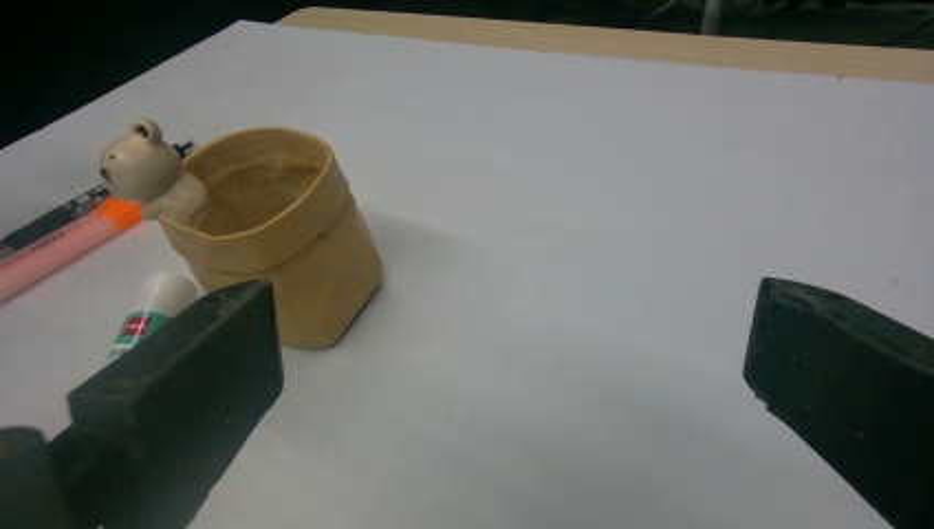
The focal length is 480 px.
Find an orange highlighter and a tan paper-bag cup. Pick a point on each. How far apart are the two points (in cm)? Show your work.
Orange highlighter: pixel (34, 263), depth: about 28.6 cm
Tan paper-bag cup: pixel (280, 230), depth: about 17.1 cm
Offset in the image plane: about 19.4 cm
Depth offset = 28.6 - 17.1 = 11.5 cm
Straight-line distance = sqrt(offset in the image plane^2 + depth offset^2) = sqrt(19.4^2 + 11.5^2) = 22.6 cm
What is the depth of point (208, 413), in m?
0.067
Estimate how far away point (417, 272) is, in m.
0.244
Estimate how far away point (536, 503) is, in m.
0.163
